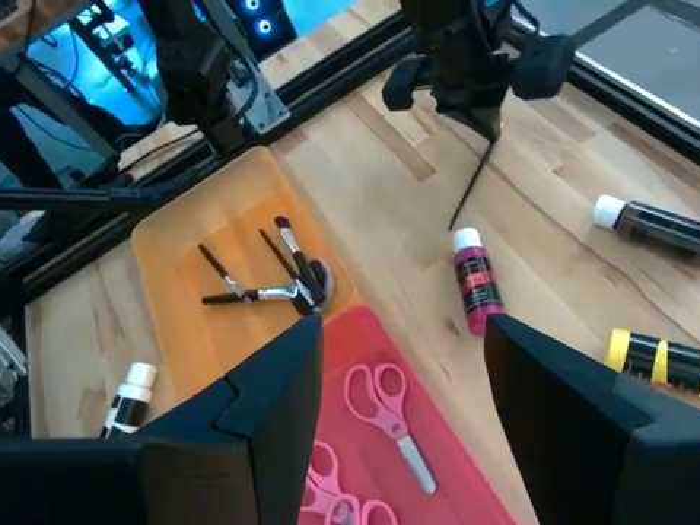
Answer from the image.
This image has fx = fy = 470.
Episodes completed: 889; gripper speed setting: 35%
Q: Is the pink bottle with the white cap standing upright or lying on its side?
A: Lying on its side
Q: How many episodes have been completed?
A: 889 episodes
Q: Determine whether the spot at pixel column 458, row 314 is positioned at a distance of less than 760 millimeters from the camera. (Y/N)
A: Y
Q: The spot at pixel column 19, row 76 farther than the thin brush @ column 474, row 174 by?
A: around 886 millimeters
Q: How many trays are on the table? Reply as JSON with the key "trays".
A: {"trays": 2}
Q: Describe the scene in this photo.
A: A robot's work table with a light wooden top holds art supplies, seen from between two dark gripper fingers. An orange tray contains brushes and a pink tray contains pink-handled scissors, with several paint bottles lying around them. Another robot arm at the top holds a thin dark stick over the table.
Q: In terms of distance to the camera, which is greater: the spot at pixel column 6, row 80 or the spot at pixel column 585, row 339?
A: the spot at pixel column 6, row 80
